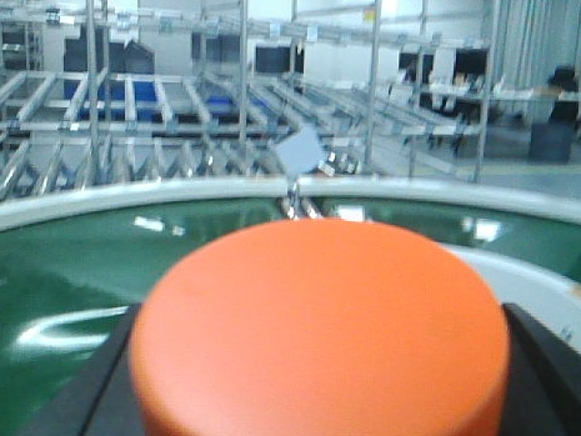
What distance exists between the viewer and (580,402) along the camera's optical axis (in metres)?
0.091

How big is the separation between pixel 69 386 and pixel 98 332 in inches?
30.65

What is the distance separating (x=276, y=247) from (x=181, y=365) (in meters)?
0.027

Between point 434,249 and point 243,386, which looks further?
point 434,249

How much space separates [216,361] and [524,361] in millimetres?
58

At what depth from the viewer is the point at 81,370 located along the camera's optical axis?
0.109 metres

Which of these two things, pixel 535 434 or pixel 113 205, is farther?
pixel 113 205

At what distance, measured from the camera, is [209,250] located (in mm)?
103

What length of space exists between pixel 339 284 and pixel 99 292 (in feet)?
3.037

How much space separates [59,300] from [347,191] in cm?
83.4

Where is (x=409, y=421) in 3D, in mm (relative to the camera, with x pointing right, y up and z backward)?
(14, -25, -75)

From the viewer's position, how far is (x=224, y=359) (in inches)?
3.28

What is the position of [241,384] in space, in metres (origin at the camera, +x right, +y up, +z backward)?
(-0.006, -0.021, -0.080)

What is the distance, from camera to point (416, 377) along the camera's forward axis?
0.080 m

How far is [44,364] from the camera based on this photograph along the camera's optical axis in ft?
2.499

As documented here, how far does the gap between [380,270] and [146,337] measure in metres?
0.036

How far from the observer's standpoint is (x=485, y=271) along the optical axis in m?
1.046

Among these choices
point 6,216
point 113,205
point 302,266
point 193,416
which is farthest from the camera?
point 113,205

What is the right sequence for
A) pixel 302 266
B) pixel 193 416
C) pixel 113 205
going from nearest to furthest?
pixel 193 416, pixel 302 266, pixel 113 205

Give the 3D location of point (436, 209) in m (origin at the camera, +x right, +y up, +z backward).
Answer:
(0.359, 0.021, -1.499)

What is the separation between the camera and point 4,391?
2.315 ft

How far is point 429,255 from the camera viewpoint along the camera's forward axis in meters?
0.103

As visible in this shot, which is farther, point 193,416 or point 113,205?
point 113,205
